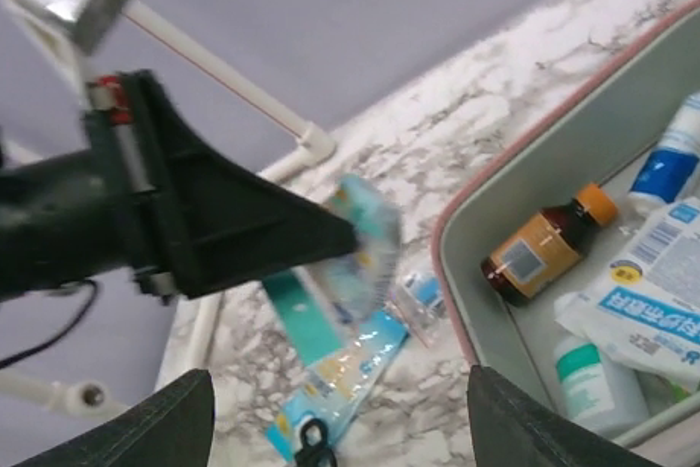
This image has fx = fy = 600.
(1) Compared to the green label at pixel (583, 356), does the packet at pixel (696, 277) lie to the left or the right in this wrist-camera image?
Solution: right
(2) Does the scissors lie more than 90 cm away from the gripper's fingertips in a direct line?
Solution: No.
(3) camera-relative depth of the green label versus the scissors: farther or closer?
Solution: closer
(4) On screen, relative to the packet, is the green label up or down?
Solution: down
(5) Toward the packet: does the scissors go closer to the camera or farther from the camera?
Solution: closer
